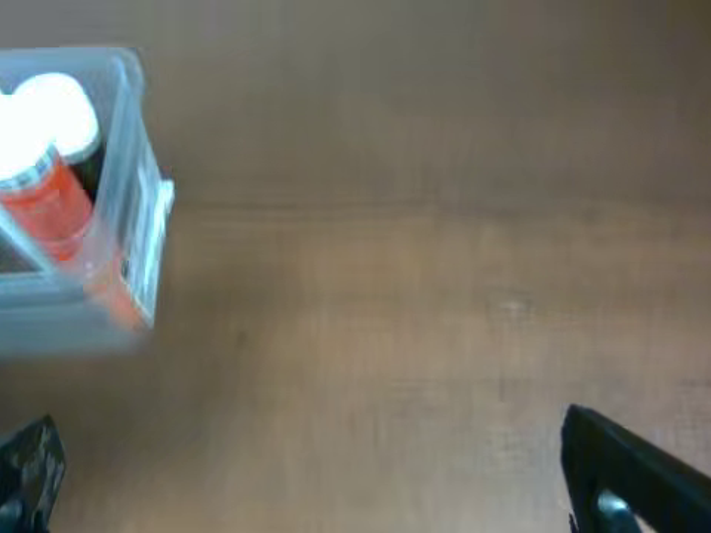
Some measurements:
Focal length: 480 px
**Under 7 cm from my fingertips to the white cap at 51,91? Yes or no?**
no

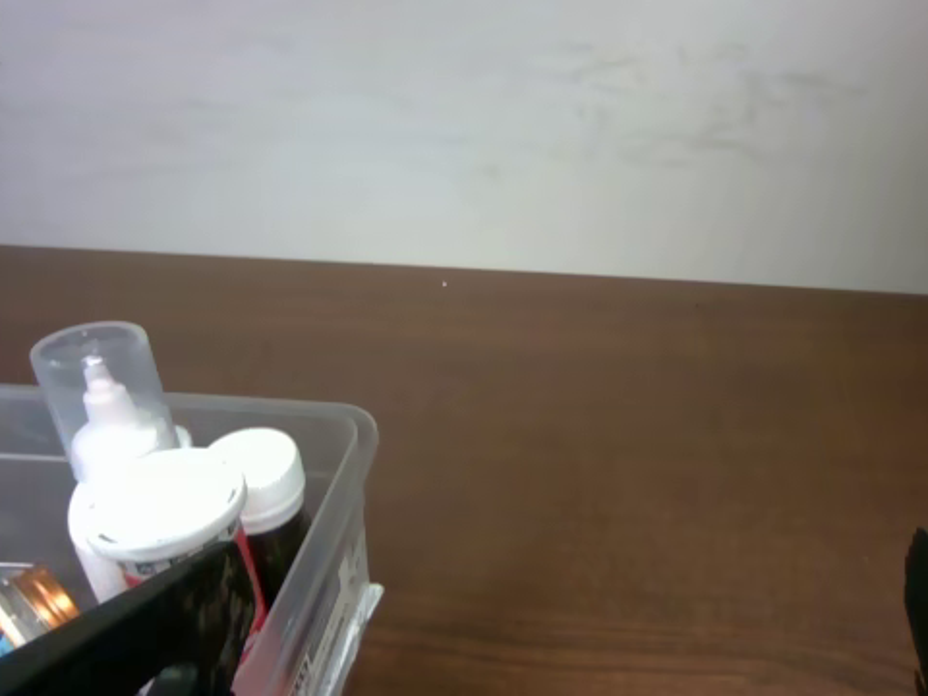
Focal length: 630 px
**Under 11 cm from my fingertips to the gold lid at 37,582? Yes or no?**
no

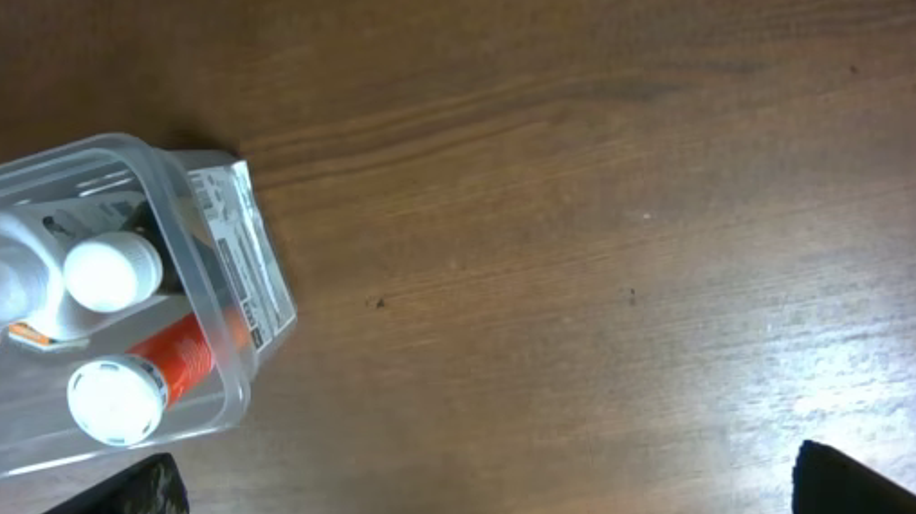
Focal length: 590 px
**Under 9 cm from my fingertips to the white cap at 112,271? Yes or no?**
no

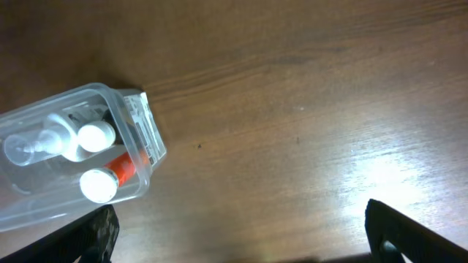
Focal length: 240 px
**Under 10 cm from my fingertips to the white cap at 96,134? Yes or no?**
no

